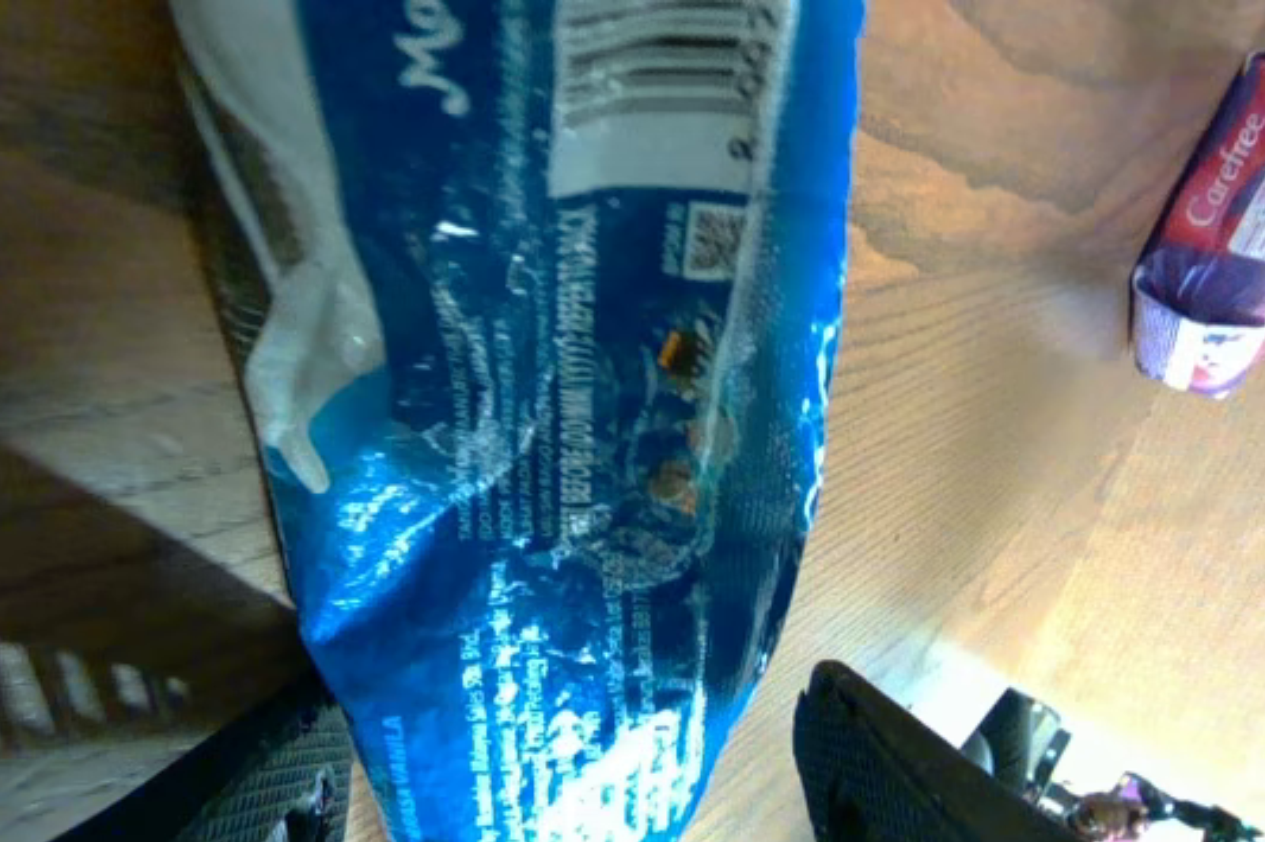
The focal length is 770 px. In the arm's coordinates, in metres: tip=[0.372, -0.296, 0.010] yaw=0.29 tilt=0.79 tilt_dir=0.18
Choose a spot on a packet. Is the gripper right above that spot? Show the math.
Packet: pixel (1230, 269)
Going straight down, the gripper lands at: (453, 611)
Error right in the image ≈ 0.389 m
Error up in the image ≈ -0.030 m, after correcting for the viewing angle (in raw pixels, the point is above the landing spot)
Image right, in the arm's axes = (cos(yaw), sin(yaw)) = (cos(0.29), sin(0.29)) = (0.958, 0.286)
Image up, in the arm's axes = (-sin(yaw), cos(yaw)) = (-0.286, 0.958)
Move = error right * image right + error up * image up = 0.389 * (0.958, 0.286) + (-0.030) * (-0.286, 0.958) = (0.381, 0.083) m
Target = tip + move = (0.372, -0.296) + (0.381, 0.083) = (0.753, -0.213) m
Length of the move = sqrt(0.381^2 + 0.083^2) = 0.390 m
Lined up (within 0.02 m)? 0.390 >= 0.02, so no
